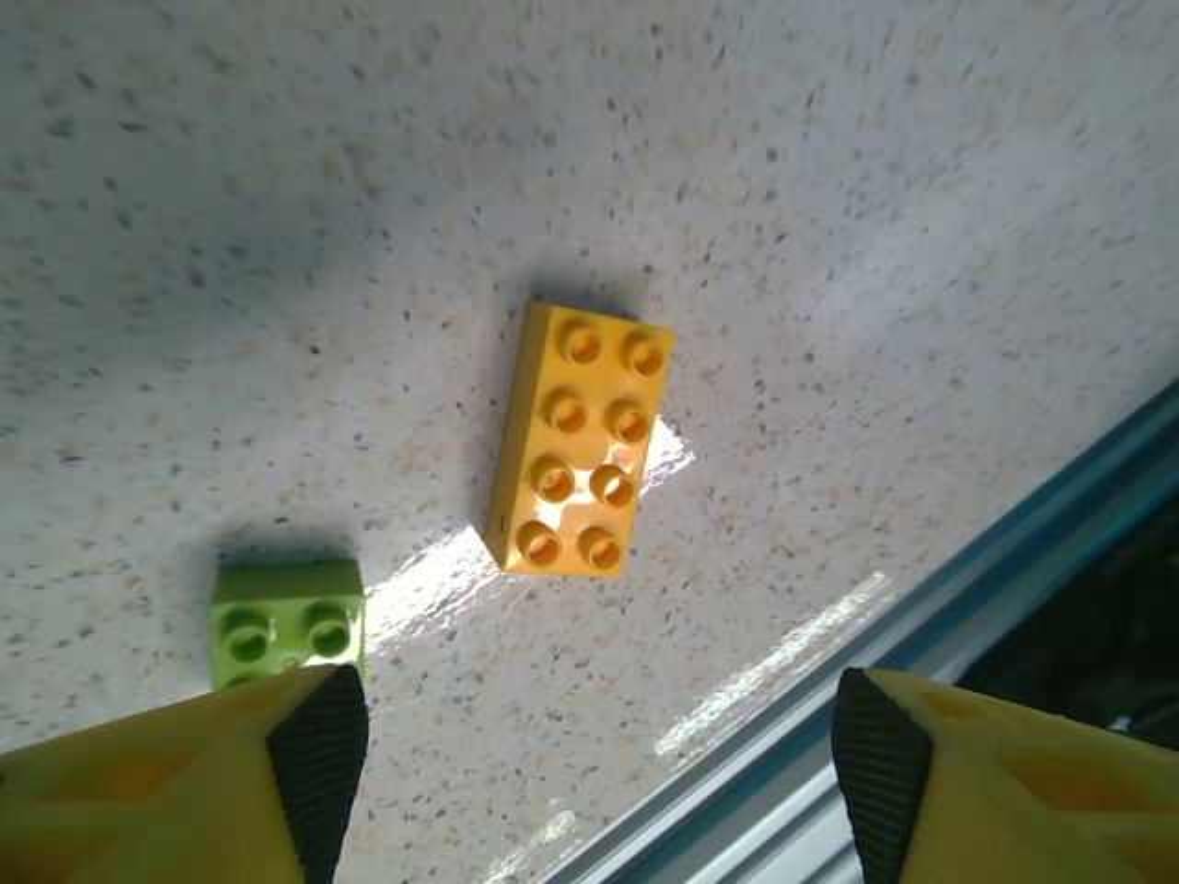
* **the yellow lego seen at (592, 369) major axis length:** 0.062 metres
